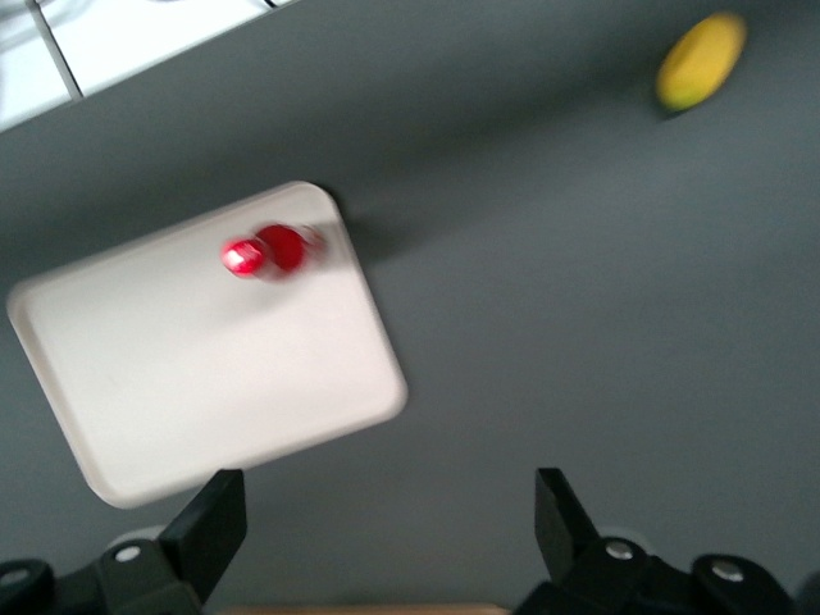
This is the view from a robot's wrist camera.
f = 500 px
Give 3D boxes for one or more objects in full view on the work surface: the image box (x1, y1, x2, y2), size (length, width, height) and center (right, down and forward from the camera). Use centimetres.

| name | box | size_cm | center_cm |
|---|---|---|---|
| yellow mango | [656, 13, 746, 111] | [11.7, 5.5, 5.6] | [28.5, -24.7, 47.3] |

